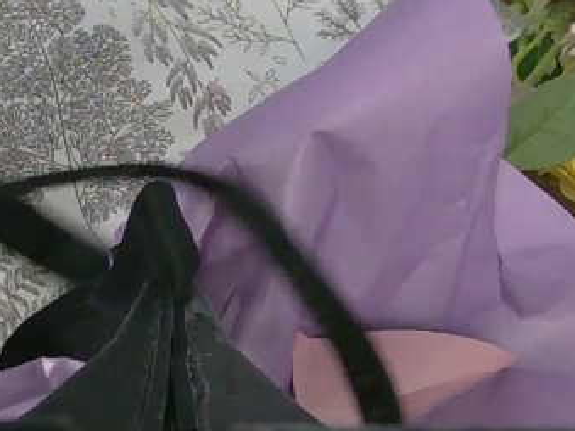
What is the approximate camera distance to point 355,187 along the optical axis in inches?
8.04

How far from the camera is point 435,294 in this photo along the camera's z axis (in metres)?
0.236

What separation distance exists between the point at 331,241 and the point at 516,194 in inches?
2.65

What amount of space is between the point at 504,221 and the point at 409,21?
0.233 feet

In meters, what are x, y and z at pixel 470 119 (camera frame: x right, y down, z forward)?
(0.048, -0.026, 0.206)

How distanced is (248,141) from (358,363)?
71 millimetres

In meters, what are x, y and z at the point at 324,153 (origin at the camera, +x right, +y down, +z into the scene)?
(0.009, -0.016, 0.197)

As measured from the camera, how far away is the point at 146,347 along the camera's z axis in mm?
102

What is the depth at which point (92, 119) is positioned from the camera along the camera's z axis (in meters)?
0.335

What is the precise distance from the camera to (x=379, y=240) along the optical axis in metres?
0.215

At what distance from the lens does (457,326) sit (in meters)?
0.245

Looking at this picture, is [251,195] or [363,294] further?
[363,294]

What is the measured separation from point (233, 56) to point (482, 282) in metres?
0.174

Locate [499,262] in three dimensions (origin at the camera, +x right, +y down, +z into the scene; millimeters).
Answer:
(65, 15, 243)

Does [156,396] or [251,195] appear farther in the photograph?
[251,195]

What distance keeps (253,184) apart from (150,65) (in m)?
0.175

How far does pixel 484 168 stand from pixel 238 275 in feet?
0.249

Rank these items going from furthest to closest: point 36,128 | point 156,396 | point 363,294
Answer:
1. point 36,128
2. point 363,294
3. point 156,396

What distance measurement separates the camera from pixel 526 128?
0.917 feet

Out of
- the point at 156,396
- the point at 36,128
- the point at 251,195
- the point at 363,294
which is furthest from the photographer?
the point at 36,128

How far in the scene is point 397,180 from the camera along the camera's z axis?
207mm

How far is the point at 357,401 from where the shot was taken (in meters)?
0.207
